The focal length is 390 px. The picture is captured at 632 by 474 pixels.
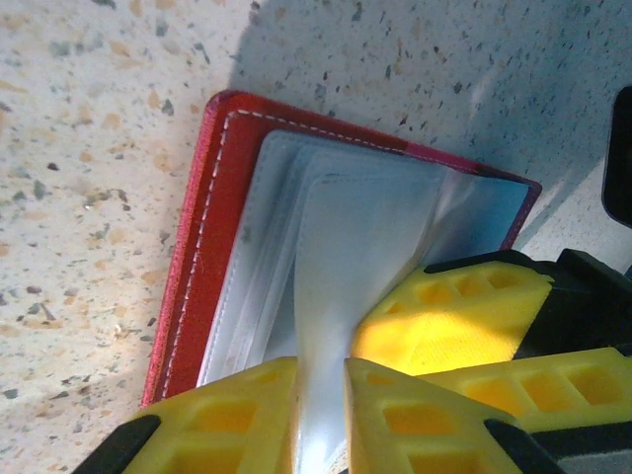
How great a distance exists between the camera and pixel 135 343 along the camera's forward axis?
84 mm

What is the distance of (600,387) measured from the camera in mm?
88

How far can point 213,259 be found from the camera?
82mm

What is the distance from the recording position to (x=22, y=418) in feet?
0.249

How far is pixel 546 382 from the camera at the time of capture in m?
0.090

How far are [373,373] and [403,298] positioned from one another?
47mm

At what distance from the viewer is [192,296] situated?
0.271 ft

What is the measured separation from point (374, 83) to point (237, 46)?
3.7 centimetres

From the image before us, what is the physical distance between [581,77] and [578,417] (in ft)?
0.467

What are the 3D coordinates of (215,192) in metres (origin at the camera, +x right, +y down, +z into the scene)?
(-0.020, -0.009, 0.075)

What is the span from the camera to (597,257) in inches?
13.99

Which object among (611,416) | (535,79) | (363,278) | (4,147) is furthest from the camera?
(535,79)

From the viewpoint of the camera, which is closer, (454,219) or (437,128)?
(437,128)

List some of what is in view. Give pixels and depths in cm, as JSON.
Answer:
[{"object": "card holder", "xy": [212, 197], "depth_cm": 7.5}]

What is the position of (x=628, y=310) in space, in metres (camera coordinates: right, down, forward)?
(0.094, 0.022, 0.114)

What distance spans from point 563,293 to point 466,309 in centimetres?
3.2

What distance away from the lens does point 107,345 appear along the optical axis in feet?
0.264

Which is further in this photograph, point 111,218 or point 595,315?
point 595,315
